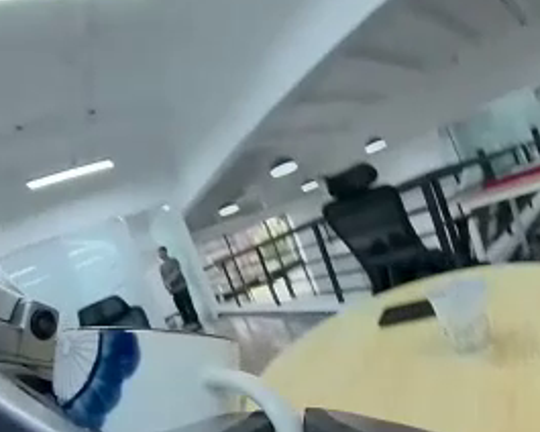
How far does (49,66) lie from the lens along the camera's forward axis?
3.111 metres

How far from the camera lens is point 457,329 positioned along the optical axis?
0.323 metres

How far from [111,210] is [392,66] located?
5.108 m

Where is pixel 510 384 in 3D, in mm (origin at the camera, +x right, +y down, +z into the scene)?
(253, 170, 238)

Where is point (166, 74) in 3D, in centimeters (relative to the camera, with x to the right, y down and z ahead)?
(-151.1, -208.1, 429.8)

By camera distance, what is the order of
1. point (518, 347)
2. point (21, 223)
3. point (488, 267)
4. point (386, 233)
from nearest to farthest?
point (518, 347)
point (488, 267)
point (386, 233)
point (21, 223)

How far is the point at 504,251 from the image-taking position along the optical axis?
2.316 meters

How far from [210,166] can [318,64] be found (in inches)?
92.21

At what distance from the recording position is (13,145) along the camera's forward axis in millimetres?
3960

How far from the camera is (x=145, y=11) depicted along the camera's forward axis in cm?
305.8

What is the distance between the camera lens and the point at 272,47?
9.160 ft

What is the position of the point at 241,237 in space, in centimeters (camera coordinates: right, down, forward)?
(-50.1, 36.7, 534.9)

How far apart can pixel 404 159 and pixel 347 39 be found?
366.8 centimetres

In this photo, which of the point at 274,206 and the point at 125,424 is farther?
the point at 274,206

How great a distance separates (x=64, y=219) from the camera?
4.796 m

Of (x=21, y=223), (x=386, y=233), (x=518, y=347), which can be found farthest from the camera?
(x=21, y=223)

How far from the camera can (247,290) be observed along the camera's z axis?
16.277 ft

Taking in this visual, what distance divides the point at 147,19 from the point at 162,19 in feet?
0.556

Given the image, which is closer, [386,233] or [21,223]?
[386,233]

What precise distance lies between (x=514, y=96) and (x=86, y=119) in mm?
6662

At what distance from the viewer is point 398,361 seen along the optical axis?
1.274 feet

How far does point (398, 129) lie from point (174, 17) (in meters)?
3.709

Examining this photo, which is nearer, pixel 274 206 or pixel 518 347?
pixel 518 347
